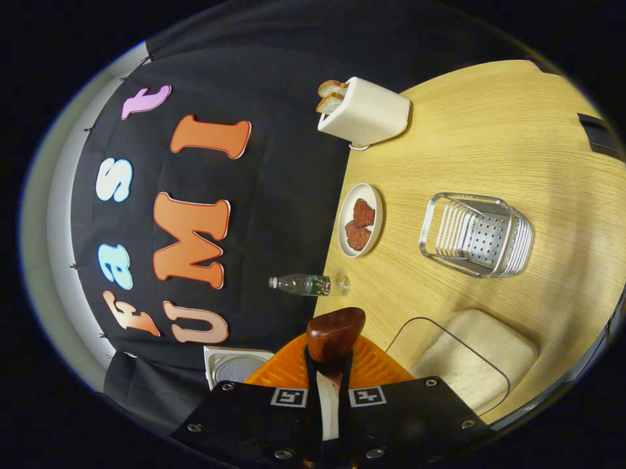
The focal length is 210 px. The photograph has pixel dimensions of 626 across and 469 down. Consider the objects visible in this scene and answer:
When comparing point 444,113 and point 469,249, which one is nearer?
point 469,249

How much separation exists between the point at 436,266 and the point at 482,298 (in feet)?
0.333

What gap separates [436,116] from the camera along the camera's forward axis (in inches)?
10.66

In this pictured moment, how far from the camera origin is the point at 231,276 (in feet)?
2.365

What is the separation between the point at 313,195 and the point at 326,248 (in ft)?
0.746

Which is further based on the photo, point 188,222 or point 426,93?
point 188,222

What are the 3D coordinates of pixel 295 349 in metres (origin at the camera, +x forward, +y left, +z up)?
(0.103, 0.012, -0.075)

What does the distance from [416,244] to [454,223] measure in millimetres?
92

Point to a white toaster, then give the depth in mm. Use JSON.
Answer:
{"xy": [365, 114], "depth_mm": 322}

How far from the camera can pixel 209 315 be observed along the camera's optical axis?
0.739m

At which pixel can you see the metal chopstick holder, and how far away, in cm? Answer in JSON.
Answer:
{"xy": [477, 236], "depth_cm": 20.8}

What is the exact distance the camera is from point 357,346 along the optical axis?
102 millimetres

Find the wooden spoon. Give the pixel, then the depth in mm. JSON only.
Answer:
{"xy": [334, 333], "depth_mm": 86}

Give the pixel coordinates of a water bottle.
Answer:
[303,285]

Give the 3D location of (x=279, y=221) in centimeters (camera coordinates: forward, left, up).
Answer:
(71.0, 11.6, 5.2)

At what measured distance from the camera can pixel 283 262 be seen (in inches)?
29.76

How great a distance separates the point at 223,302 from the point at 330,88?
862 millimetres

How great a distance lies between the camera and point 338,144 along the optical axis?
68.2 centimetres

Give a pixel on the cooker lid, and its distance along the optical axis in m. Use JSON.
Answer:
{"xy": [235, 367], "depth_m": 0.407}

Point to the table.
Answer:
(493, 150)

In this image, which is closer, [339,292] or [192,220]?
[339,292]

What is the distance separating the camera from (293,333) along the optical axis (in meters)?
0.851

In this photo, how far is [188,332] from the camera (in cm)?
73.3
